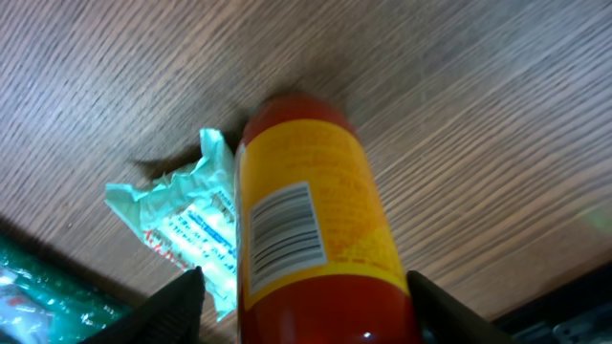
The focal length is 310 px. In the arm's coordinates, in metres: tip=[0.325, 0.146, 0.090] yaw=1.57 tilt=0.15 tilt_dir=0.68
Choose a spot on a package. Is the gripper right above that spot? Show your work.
Package: at (177, 213)
Where the gripper would land: (287, 138)
Offset right in the image ≈ -0.058 m
Offset up in the image ≈ -0.021 m
Image right, in the arm's axes = (cos(yaw), sin(yaw)) = (cos(1.57), sin(1.57)) = (0.001, 1.000)
Image up, in the arm's axes = (-sin(yaw), cos(yaw)) = (-1.000, 0.001)
Move = offset right × image right + offset up × image up = -0.058 × (0.001, 1.000) + (-0.021) × (-1.000, 0.001) = (0.021, -0.058) m
Goal = tip + move = (0.325, 0.146) + (0.021, -0.058) = (0.346, 0.088) m
Distance to move = √(0.021² + (-0.058)²) = 0.062 m
Lined up (within 0.02 m)? 0.062 ≥ 0.02, so no
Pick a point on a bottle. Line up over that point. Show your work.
Bottle: at (323, 294)
Where the gripper would land: (287, 138)
Offset right in the image ≈ 0.003 m
Offset up in the image ≈ 0.017 m (measured parallel to the ground, though from here the point appears below the landing spot)
Image right, in the arm's axes = (cos(yaw), sin(yaw)) = (cos(1.57), sin(1.57)) = (0.001, 1.000)
Image up, in the arm's axes = (-sin(yaw), cos(yaw)) = (-1.000, 0.001)
Move = offset right × image right + offset up × image up = 0.003 × (0.001, 1.000) + 0.017 × (-1.000, 0.001) = (-0.017, 0.003) m
Goal = tip + move = (0.325, 0.146) + (-0.017, 0.003) = (0.308, 0.149) m
Distance to move = √((-0.017)² + 0.003²) = 0.017 m
Lined up already (within 0.02 m)? 0.017 < 0.02, so yes
